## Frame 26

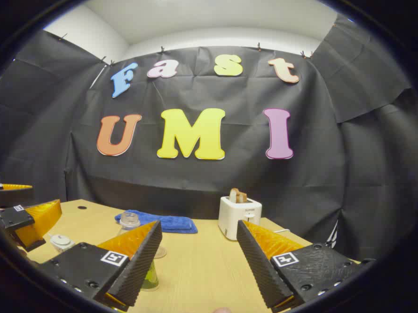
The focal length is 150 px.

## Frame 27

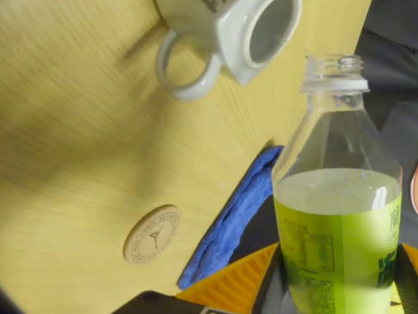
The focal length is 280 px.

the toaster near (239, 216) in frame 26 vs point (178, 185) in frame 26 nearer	toaster near (239, 216) in frame 26
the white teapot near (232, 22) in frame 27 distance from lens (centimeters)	11.3
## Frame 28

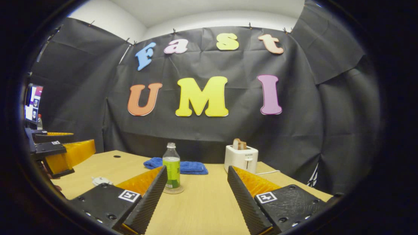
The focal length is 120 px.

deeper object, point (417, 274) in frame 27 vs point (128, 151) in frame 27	point (128, 151) in frame 27
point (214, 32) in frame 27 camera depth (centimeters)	11.5
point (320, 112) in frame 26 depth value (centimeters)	71.7
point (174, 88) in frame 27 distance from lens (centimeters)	13.4
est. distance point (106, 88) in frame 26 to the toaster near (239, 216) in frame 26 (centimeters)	144.4
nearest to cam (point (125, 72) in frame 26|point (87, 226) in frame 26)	point (87, 226) in frame 26
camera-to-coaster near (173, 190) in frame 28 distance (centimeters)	34.6
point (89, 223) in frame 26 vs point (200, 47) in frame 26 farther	point (200, 47) in frame 26
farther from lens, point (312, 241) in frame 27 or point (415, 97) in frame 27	point (415, 97) in frame 27
